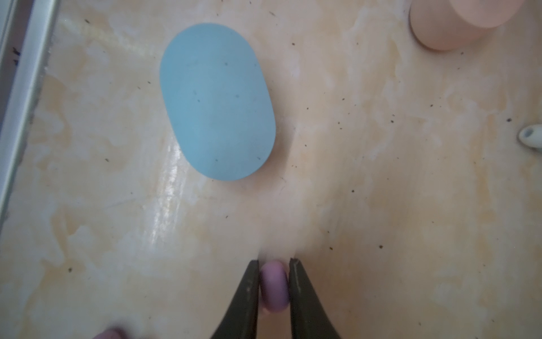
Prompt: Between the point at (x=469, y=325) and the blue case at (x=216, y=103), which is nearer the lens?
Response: The blue case at (x=216, y=103)

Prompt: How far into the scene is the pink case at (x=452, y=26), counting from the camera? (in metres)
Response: Approximately 0.088 metres

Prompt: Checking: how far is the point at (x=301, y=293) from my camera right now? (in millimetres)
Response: Approximately 73 millimetres

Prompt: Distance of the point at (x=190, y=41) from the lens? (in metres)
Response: Approximately 0.072 metres

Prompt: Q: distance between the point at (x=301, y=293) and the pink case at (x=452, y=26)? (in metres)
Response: Approximately 0.129 metres

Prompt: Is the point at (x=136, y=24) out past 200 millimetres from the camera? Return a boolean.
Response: False

